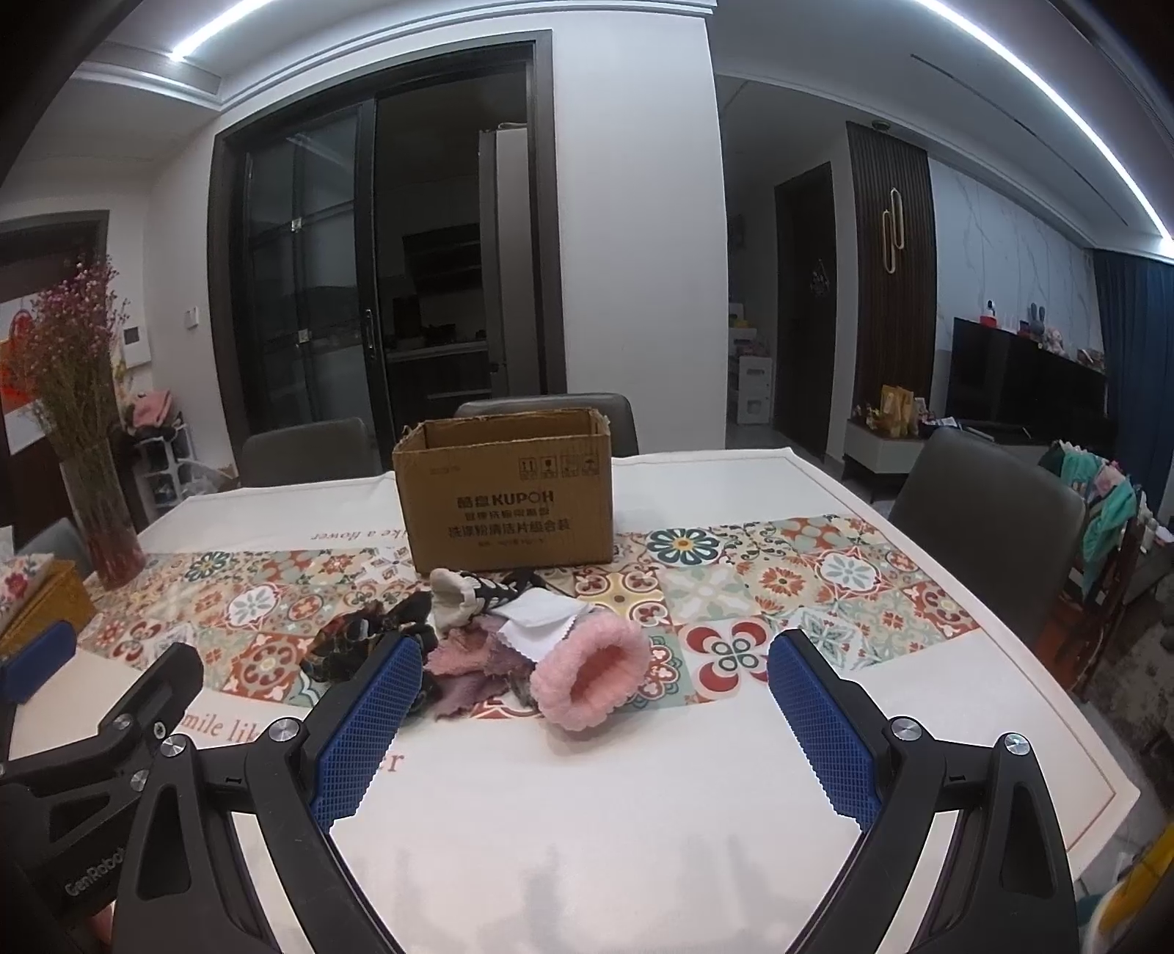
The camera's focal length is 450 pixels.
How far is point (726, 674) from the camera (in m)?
0.353
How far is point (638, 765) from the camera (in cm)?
27.9
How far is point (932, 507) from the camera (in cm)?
58.1
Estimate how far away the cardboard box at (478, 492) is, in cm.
48.8
